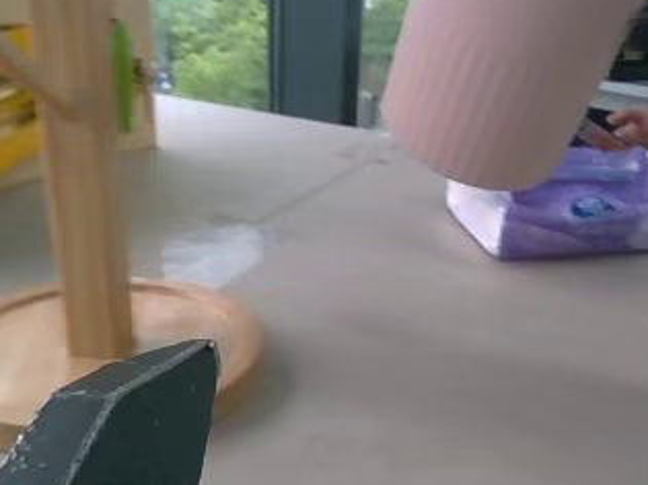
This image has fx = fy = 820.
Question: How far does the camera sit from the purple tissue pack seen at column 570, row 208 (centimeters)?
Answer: 47.2 cm.

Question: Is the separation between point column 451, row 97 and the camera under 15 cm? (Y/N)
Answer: N.

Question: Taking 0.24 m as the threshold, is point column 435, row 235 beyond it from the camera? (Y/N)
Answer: Y.

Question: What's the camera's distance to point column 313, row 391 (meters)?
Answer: 0.340 m.

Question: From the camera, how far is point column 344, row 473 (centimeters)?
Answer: 28.8 cm.

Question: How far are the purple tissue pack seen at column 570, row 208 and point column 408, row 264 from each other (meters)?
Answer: 0.102 m.

